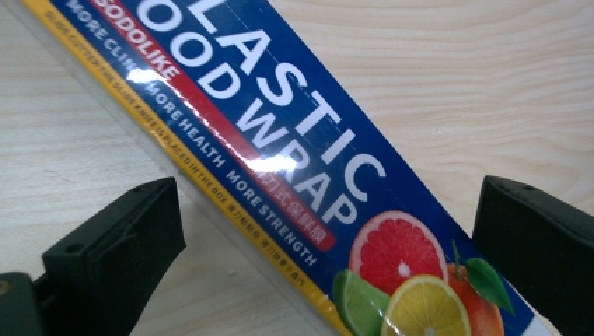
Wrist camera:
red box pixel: not in the image
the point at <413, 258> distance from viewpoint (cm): 8.6
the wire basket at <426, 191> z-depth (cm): not found
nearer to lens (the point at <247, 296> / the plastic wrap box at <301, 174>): plastic wrap box at <301, 174>
